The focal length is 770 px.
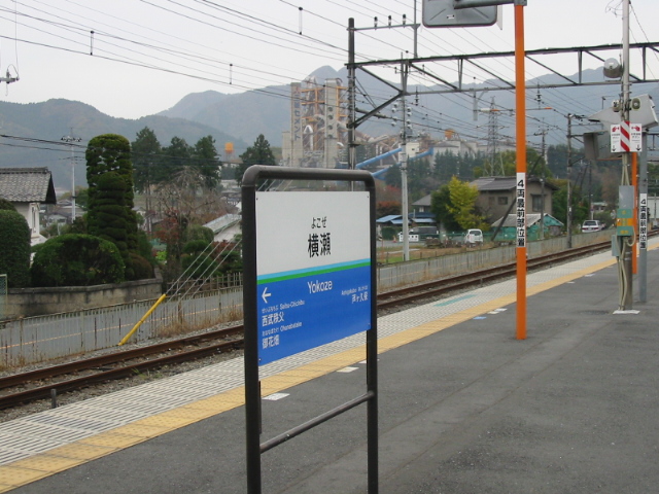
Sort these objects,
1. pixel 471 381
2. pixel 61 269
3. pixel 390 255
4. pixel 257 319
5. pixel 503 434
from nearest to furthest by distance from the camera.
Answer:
pixel 257 319, pixel 503 434, pixel 471 381, pixel 61 269, pixel 390 255

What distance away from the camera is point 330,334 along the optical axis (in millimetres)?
4422

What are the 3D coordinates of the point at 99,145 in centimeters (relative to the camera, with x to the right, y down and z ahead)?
(-930, -410, 3130)

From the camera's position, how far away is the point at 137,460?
6.09 metres

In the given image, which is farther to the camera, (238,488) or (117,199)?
(117,199)

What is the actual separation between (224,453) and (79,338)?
832 cm

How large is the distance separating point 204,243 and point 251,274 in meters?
29.2

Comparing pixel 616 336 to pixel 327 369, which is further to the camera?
pixel 616 336

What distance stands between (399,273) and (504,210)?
4654cm

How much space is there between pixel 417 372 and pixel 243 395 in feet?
7.34

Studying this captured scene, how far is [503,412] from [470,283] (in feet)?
54.3

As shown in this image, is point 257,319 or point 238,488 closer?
point 257,319

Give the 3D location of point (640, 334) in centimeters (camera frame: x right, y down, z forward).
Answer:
(463, 131, 1152)

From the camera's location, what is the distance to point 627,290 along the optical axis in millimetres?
14062

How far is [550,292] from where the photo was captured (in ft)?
60.2

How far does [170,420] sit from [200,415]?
29 cm

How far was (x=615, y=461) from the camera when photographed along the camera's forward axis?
589cm

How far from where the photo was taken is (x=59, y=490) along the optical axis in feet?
17.9

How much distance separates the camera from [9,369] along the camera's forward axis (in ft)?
40.8

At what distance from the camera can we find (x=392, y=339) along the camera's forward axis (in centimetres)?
1207

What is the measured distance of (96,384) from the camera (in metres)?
10.6

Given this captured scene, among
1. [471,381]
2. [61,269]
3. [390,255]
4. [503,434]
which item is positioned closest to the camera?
[503,434]

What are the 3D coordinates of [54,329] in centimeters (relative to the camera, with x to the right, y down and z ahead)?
(-473, 142, 1330)
